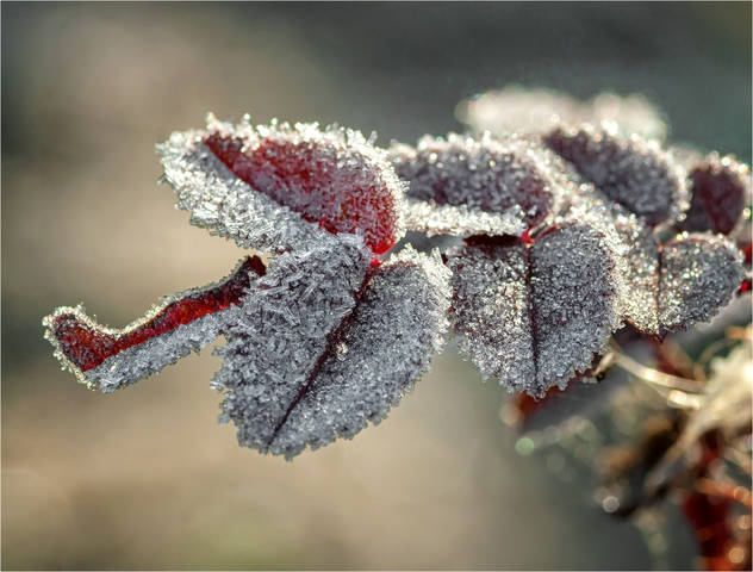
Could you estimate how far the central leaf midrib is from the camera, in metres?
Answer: 0.087
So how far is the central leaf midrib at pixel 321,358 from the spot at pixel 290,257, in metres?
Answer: 0.009
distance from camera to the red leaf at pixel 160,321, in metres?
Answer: 0.089
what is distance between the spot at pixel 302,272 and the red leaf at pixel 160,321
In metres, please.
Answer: 0.014
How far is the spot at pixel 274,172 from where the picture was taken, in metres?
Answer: 0.094
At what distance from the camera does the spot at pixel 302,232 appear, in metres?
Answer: 0.090
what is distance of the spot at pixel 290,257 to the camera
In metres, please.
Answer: 0.086
